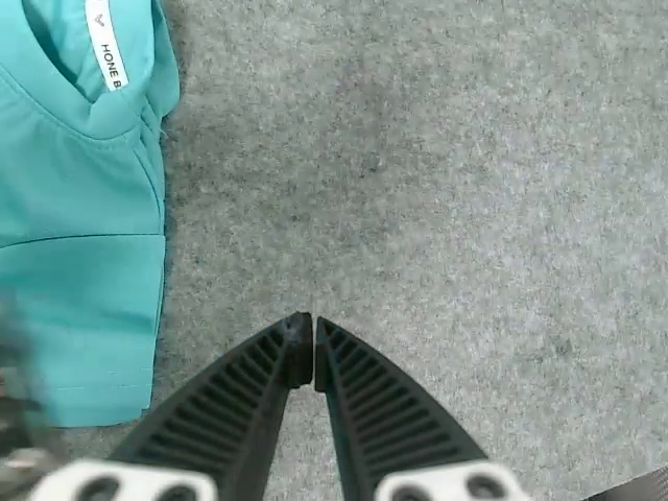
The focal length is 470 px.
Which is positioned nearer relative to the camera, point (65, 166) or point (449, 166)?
point (65, 166)

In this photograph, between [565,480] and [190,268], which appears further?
[565,480]

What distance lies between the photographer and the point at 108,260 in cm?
22.5

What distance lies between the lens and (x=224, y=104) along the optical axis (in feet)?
0.830

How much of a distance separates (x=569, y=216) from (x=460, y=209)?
8.3 cm

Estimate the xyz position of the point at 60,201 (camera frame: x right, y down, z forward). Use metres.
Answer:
(-0.129, -0.022, 0.214)

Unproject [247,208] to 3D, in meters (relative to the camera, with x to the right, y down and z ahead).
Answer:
(-0.052, -0.023, 0.255)

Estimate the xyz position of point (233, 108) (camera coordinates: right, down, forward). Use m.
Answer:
(-0.060, -0.077, 0.254)

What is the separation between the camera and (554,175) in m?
0.316

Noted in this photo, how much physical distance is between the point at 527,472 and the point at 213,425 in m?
0.278

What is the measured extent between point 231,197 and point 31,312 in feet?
0.350

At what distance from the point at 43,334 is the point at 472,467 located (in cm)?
21.3

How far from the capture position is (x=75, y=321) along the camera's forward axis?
222mm

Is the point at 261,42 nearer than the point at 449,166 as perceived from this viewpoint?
Yes

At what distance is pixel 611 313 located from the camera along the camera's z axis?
0.327 metres

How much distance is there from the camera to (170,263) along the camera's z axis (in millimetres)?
243

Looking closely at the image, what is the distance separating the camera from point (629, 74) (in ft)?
1.110

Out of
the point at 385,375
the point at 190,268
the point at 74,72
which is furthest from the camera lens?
the point at 190,268

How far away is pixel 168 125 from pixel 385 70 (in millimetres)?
129

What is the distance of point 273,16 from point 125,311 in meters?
0.177

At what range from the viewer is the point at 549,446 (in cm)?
30.8

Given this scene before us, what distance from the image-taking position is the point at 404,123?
0.284 m

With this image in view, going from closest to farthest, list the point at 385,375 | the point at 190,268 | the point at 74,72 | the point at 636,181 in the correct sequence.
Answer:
the point at 385,375, the point at 74,72, the point at 190,268, the point at 636,181
